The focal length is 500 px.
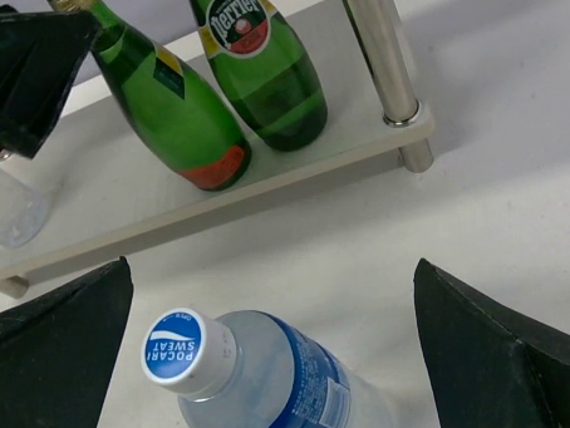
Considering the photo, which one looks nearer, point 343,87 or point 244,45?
point 244,45

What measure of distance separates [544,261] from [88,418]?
311mm

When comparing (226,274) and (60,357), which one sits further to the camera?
(226,274)

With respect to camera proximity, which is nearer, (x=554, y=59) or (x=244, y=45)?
(x=244, y=45)

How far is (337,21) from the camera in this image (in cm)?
45.2

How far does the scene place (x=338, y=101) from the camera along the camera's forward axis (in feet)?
1.316

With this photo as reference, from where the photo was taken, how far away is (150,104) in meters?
0.334

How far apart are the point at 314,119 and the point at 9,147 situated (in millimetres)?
215

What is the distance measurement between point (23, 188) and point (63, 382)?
0.437 meters

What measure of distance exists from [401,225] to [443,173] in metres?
0.056

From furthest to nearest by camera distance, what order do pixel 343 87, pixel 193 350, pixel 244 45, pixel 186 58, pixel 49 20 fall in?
pixel 186 58 → pixel 343 87 → pixel 244 45 → pixel 49 20 → pixel 193 350

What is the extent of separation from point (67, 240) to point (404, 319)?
31.4 cm

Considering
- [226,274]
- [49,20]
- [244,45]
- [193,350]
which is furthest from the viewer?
[226,274]

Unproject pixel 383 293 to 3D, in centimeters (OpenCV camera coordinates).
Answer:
(7.4, 6.0, 37.4)

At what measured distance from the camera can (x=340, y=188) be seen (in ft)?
1.439

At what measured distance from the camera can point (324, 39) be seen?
447 mm

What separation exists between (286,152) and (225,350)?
239 millimetres

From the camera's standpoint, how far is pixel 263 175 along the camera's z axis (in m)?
0.396

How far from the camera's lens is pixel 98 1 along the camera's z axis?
0.296m

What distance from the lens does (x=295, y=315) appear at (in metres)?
0.396

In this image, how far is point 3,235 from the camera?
0.481m

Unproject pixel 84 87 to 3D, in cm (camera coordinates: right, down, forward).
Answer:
(-29.6, -18.8, 73.2)

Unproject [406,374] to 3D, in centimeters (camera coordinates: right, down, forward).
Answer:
(8.3, 11.0, 33.7)
